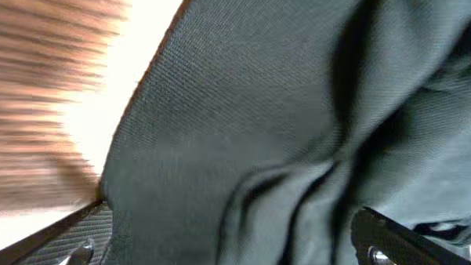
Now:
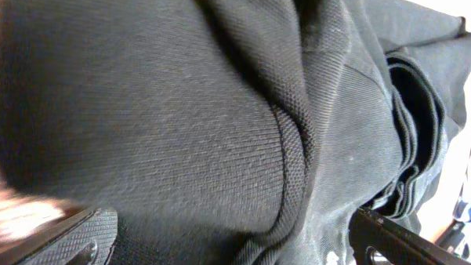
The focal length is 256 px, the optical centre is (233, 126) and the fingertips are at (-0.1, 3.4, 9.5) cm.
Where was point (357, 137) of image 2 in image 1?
[464, 168]
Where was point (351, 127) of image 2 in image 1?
[464, 157]
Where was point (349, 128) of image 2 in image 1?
[461, 158]
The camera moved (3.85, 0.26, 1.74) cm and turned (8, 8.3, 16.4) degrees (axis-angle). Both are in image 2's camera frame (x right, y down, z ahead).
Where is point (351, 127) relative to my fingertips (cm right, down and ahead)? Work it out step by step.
Same point in image 1: (464, 157)
Lens distortion: small
Without the rotation = (464, 157) rotated by (-8, -8.3, -16.4) degrees = (410, 133)
Disparity in x = 410 - 351 = 59 px
Pixels from centre = 410 - 233 = 177 px
Depth = (focal length * move right - pixels from centre * move ahead) / disparity = (256 * 3.85 - 177 * 1.74) / 59 = (985.6 - 307.98) / 59 = 677.62 / 59 = 11.5 cm
Right of the camera = (x - centre x) * depth / focal length = (351 - 233) * 11.5 / 256 = 5.3 cm
Down from the camera = (y - centre y) * depth / focal length = (127 - 126) * 11.5 / 256 = 0.0 cm
Offset = (right, down, depth) - fingertips = (5.3, 0.0, 11.5) - (-0.1, 3.4, 9.5) = (5.4, -3.4, 2.0) cm
Between the fingers? no
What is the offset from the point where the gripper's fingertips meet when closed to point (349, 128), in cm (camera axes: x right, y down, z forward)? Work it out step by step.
Same point in image 1: (461, 158)
Lens distortion: small
Without the rotation = (461, 158) rotated by (-8, -8.3, -16.4) degrees = (408, 134)
Disparity in x = 408 - 349 = 59 px
Pixels from centre = 408 - 233 = 175 px
Depth = (focal length * move right - pixels from centre * move ahead) / disparity = (256 * 3.85 - 175 * 1.74) / 59 = (985.6 - 304.5) / 59 = 681.1 / 59 = 11.5 cm
Right of the camera = (x - centre x) * depth / focal length = (349 - 233) * 11.5 / 256 = 5.2 cm
Down from the camera = (y - centre y) * depth / focal length = (128 - 126) * 11.5 / 256 = 0.1 cm
Offset = (right, down, depth) - fingertips = (5.2, 0.1, 11.5) - (-0.1, 3.4, 9.5) = (5.3, -3.3, 2.0) cm
Between the fingers? no
